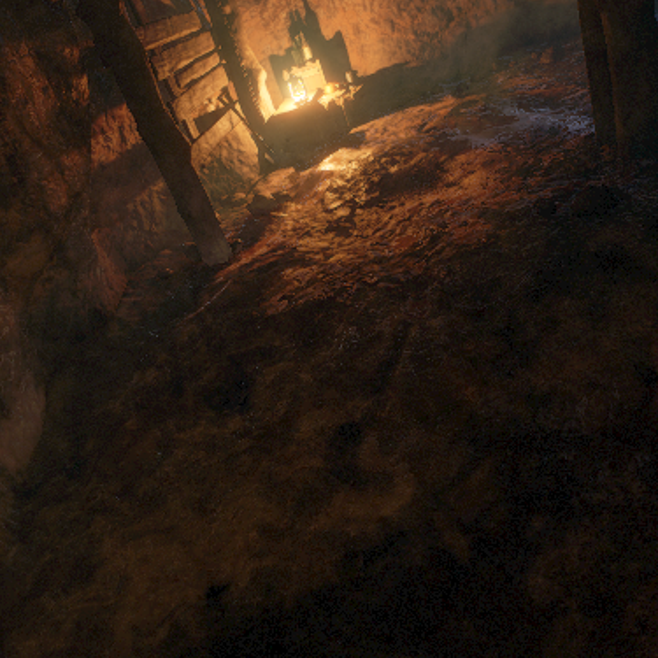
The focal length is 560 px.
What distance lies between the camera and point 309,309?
4213 mm

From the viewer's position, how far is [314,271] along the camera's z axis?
4762mm

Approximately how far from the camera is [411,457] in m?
3.00

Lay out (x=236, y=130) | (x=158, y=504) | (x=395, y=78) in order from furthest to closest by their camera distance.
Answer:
(x=395, y=78)
(x=236, y=130)
(x=158, y=504)

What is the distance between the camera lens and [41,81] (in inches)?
174

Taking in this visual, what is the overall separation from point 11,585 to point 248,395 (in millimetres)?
1569

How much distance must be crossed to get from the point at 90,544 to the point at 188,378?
1.29 metres

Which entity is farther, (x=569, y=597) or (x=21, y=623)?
(x=21, y=623)

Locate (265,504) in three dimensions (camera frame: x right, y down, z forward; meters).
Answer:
(-0.33, 0.86, 3.04)

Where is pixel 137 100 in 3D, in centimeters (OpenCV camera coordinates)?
(-177, -212, 487)

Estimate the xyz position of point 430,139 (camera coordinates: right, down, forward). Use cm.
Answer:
(120, -227, 641)

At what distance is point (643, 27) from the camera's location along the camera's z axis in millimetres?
4097

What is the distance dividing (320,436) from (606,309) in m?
1.78

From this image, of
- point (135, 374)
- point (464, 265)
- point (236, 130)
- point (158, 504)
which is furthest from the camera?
point (236, 130)

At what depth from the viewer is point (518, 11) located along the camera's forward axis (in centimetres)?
862

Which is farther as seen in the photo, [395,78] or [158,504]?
[395,78]

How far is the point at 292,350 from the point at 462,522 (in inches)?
66.0

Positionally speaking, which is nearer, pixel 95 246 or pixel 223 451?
pixel 223 451

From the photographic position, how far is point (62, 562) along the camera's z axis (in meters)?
3.16

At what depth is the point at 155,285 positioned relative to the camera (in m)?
5.95

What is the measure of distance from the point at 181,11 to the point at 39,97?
3432 millimetres

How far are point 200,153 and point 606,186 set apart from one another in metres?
4.24

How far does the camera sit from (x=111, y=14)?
14.7ft
